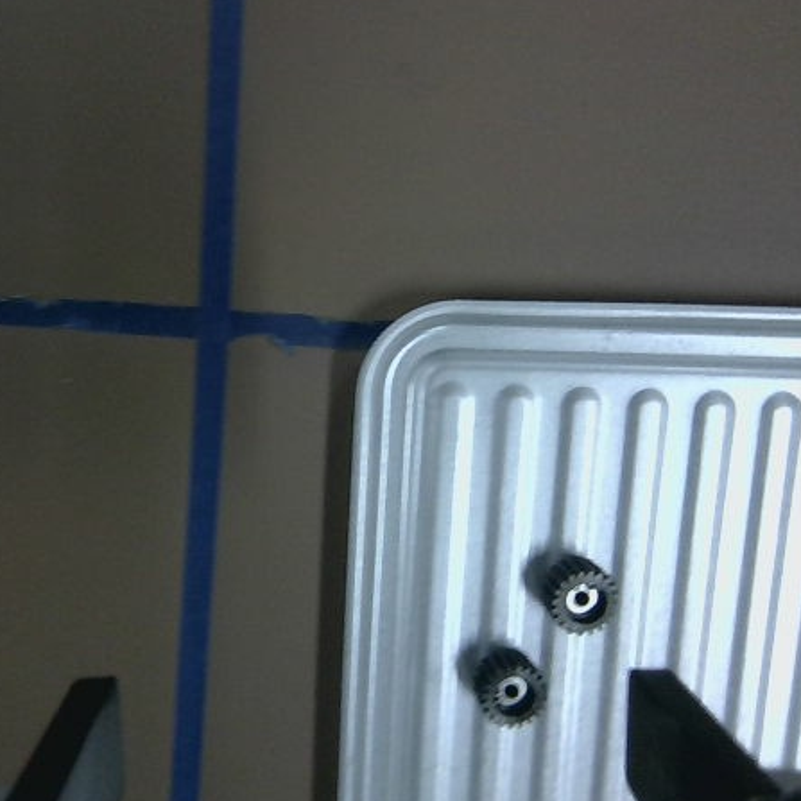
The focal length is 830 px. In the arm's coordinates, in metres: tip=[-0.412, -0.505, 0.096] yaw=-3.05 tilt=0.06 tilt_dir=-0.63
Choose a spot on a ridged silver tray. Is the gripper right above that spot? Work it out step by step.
Ridged silver tray: at (687, 447)
Spot straight below the gripper: (359, 548)
Error right in the picture ≈ 0.102 m
Error up in the picture ≈ 0.032 m
Picture right, in the arm's axes = (cos(yaw), sin(yaw)) = (cos(-3.05), sin(-3.05)) = (-0.996, -0.091)
Picture up, in the arm's axes = (-sin(yaw), cos(yaw)) = (0.091, -0.996)
Move = error right × picture right + error up × picture up = 0.102 × (-0.996, -0.091) + 0.032 × (0.091, -0.996) = (-0.099, -0.041) m
Goal = tip + move = (-0.412, -0.505) + (-0.099, -0.041) = (-0.511, -0.546) m
Distance to move = √((-0.099)² + (-0.041)²) = 0.107 m
Lined up (within 0.02 m)? 0.107 ≥ 0.02, so no
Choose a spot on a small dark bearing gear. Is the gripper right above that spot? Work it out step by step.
Small dark bearing gear: at (508, 683)
Spot straight below the gripper: (359, 548)
Error right in the picture ≈ 0.045 m
Error up in the picture ≈ -0.042 m
Picture right, in the arm's axes = (cos(yaw), sin(yaw)) = (cos(-3.05), sin(-3.05)) = (-0.996, -0.091)
Picture up, in the arm's axes = (-sin(yaw), cos(yaw)) = (0.091, -0.996)
Move = error right × picture right + error up × picture up = 0.045 × (-0.996, -0.091) + (-0.042) × (0.091, -0.996) = (-0.049, 0.038) m
Goal = tip + move = (-0.412, -0.505) + (-0.049, 0.038) = (-0.461, -0.467) m
Distance to move = √((-0.049)² + 0.038²) = 0.062 m
Lined up (within 0.02 m)? 0.062 ≥ 0.02, so no
